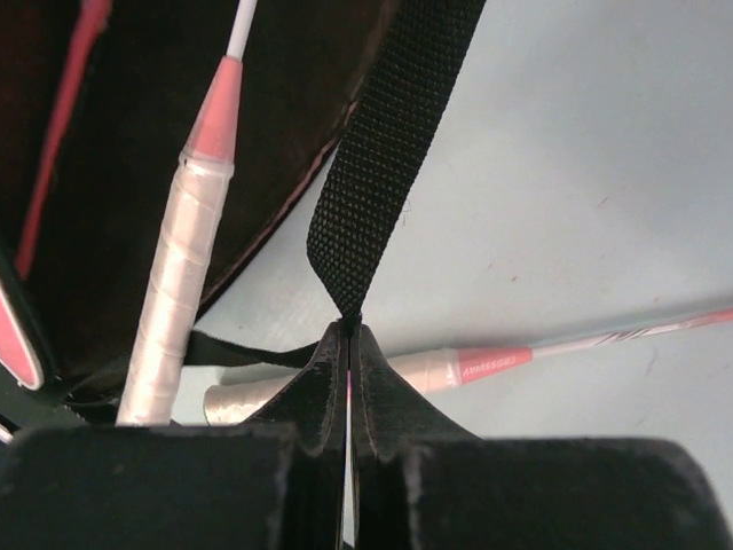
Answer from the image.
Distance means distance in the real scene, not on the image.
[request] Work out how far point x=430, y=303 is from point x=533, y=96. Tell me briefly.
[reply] Best guess: 5.3 inches.
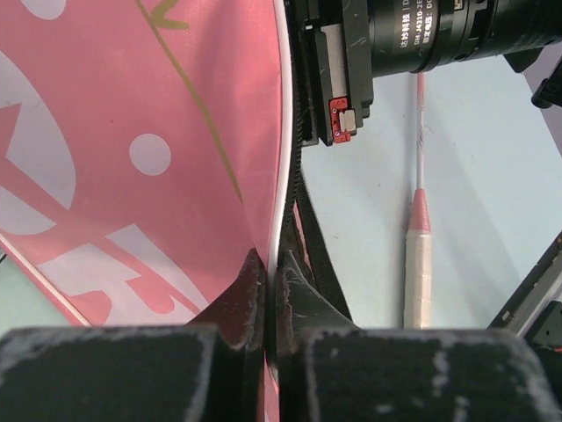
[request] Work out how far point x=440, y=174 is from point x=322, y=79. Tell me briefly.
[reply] Best guess: 12.5 inches.
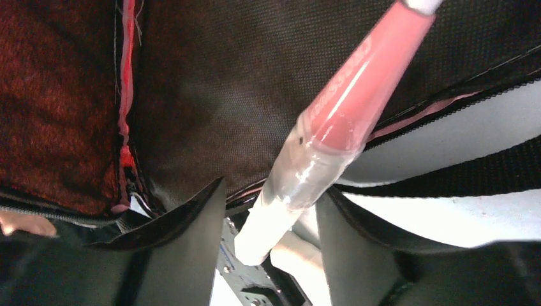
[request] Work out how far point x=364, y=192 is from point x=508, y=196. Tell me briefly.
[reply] Best guess: 2.4 inches.
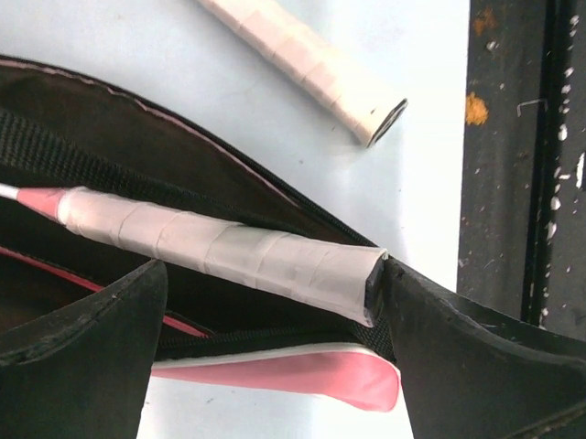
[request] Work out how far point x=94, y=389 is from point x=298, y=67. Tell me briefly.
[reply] Best guess: 6.9 inches.
